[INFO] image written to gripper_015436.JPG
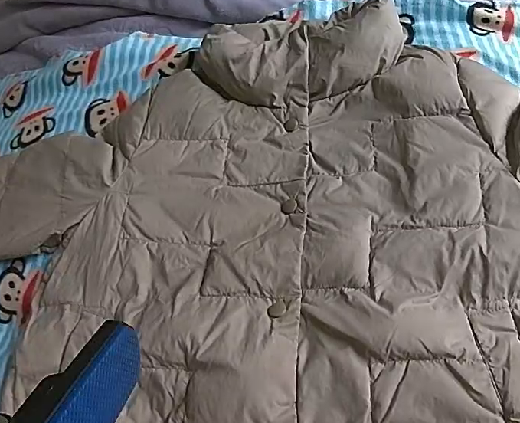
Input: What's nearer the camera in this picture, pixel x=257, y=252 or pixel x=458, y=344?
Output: Pixel x=458, y=344.
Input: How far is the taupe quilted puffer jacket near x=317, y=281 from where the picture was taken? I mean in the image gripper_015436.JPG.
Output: Roughly 0.386 meters.
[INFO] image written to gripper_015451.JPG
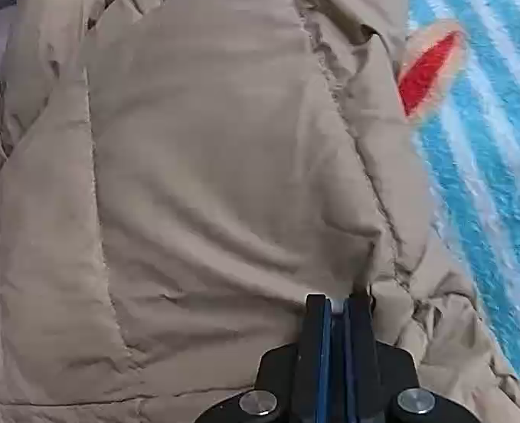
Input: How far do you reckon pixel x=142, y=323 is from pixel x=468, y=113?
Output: Roughly 0.120 meters.
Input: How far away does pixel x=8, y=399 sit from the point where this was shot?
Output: Roughly 0.179 meters.
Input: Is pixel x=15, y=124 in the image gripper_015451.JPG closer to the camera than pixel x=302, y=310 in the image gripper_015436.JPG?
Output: Yes.
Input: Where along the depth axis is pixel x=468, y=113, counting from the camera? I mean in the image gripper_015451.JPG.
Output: Roughly 0.137 meters.
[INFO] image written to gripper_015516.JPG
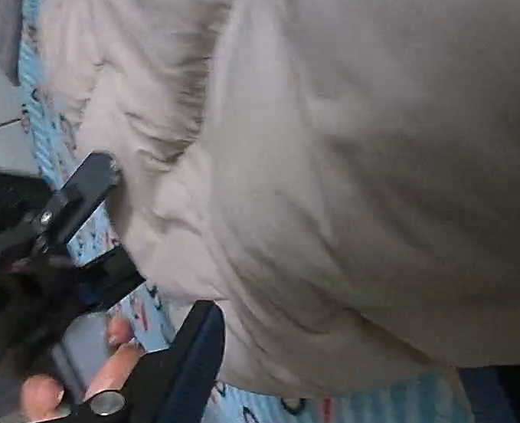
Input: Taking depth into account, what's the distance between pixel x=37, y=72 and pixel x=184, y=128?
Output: Roughly 0.736 meters.
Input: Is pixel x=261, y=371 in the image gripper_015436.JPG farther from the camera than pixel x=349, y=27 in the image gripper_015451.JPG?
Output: Yes.
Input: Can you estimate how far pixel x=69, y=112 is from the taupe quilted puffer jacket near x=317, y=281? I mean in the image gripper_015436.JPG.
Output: Roughly 0.440 meters.
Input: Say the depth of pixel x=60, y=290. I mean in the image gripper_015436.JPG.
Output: Roughly 0.446 meters.
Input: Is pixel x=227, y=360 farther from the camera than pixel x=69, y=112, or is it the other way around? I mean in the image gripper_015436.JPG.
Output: Pixel x=69, y=112.
